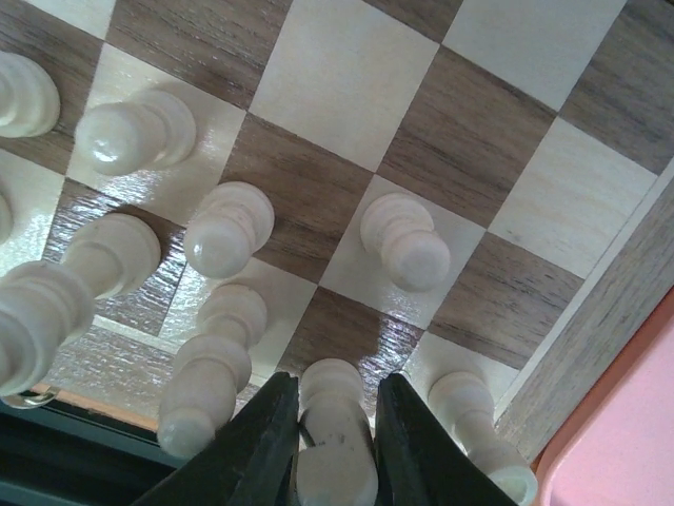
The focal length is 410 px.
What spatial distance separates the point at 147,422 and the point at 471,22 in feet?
0.490

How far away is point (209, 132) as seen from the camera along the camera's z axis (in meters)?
0.088

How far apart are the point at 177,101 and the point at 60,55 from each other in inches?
0.97

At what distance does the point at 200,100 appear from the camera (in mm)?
86

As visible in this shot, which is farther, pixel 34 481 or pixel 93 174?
pixel 34 481

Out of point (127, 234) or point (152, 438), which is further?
point (152, 438)

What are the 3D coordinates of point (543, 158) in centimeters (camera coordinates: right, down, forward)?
(4.7, -2.1, 9.4)

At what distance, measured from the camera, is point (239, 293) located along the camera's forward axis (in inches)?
3.81

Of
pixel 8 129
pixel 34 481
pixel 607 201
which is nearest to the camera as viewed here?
pixel 8 129

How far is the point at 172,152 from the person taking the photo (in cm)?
8.0

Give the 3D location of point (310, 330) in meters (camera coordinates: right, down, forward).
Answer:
(-0.007, 0.020, 0.105)

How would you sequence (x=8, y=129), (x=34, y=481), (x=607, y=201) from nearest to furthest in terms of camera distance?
(x=8, y=129) < (x=607, y=201) < (x=34, y=481)

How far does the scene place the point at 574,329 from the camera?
4.30 inches

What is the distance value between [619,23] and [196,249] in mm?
97

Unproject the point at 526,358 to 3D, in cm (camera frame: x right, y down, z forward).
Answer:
(5.1, 2.9, 11.1)

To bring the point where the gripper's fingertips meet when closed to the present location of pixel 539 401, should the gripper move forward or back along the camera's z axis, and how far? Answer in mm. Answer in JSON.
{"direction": "forward", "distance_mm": 21}

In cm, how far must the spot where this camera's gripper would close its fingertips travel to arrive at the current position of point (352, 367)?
1.3

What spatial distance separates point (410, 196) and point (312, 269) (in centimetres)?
2.9

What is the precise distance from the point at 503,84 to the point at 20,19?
0.098m

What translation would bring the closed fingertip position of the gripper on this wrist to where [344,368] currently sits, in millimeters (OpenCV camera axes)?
(1, -4, 9)

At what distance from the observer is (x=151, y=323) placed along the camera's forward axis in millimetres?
102

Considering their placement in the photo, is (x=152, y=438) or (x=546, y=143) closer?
(x=546, y=143)

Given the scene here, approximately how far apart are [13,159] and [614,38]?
13.1 centimetres

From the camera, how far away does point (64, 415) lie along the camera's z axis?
0.161 meters

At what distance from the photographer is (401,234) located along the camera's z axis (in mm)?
74

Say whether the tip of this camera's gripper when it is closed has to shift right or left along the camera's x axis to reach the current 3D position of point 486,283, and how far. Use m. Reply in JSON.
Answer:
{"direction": "right", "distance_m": 0.036}

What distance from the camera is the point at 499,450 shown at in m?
0.088
